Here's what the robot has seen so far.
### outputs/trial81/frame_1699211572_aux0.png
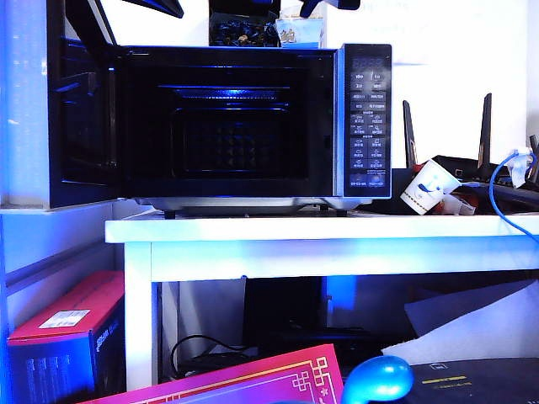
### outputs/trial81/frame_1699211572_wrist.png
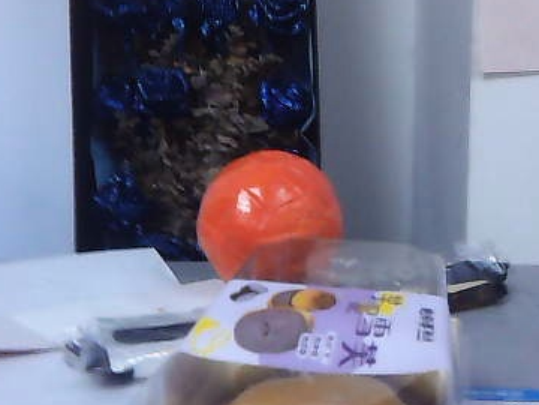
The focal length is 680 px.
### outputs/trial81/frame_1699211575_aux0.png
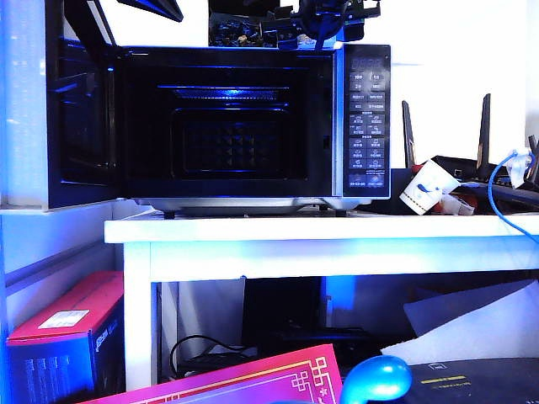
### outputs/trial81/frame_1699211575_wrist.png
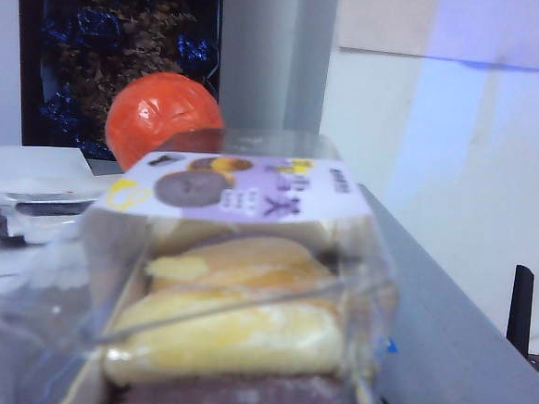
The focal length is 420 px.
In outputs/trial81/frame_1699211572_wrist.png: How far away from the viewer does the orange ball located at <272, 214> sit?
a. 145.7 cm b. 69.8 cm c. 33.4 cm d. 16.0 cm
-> c. 33.4 cm
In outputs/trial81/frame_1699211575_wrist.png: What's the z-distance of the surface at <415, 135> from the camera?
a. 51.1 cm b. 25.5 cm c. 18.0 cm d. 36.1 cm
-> a. 51.1 cm
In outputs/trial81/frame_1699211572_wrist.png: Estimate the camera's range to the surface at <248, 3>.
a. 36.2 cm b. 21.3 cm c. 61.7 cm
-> c. 61.7 cm
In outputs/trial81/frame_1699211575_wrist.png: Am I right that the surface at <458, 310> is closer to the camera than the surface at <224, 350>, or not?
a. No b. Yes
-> a. No
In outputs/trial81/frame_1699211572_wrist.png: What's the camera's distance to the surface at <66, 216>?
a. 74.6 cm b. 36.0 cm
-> a. 74.6 cm
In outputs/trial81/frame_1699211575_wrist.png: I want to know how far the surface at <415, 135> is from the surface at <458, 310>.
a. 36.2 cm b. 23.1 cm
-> a. 36.2 cm
